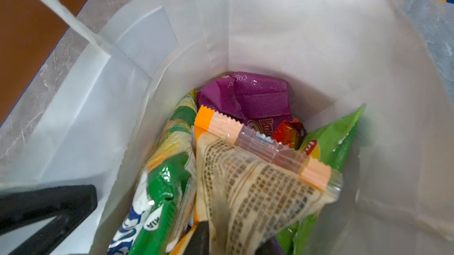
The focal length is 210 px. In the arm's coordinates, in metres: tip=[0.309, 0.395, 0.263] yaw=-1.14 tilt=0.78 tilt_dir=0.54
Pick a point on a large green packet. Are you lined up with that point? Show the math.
Large green packet: pixel (327, 143)
Spot straight below the gripper: (227, 231)
Offset right in the picture ~ 0.063 m
Offset up in the picture ~ 0.045 m
Picture right, in the arm's axes = (cos(yaw), sin(yaw)) = (cos(-1.14), sin(-1.14)) = (0.418, -0.909)
Picture up, in the arm's axes = (-sin(yaw), cos(yaw)) = (0.909, 0.418)
Move = offset right * picture right + offset up * picture up = 0.063 * (0.418, -0.909) + 0.045 * (0.909, 0.418) = (0.067, -0.038) m
New position = tip + move = (0.309, 0.395) + (0.067, -0.038) = (0.376, 0.357) m
Distance to move = sqrt(0.067**2 + (-0.038)**2) = 0.077 m
Lined up (within 0.02 m)? 0.077 >= 0.02, so no
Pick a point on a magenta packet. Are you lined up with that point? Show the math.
Magenta packet: pixel (249, 95)
Spot straight below the gripper: (227, 231)
Offset right in the picture ~ 0.013 m
Offset up in the picture ~ 0.108 m
Picture right, in the arm's axes = (cos(yaw), sin(yaw)) = (cos(-1.14), sin(-1.14)) = (0.418, -0.909)
Picture up, in the arm's axes = (-sin(yaw), cos(yaw)) = (0.909, 0.418)
Move = offset right * picture right + offset up * picture up = 0.013 * (0.418, -0.909) + 0.108 * (0.909, 0.418) = (0.104, 0.033) m
New position = tip + move = (0.309, 0.395) + (0.104, 0.033) = (0.413, 0.428) m
Distance to move = sqrt(0.104**2 + 0.033**2) = 0.109 m
Lined up (within 0.02 m)? 0.109 >= 0.02, so no
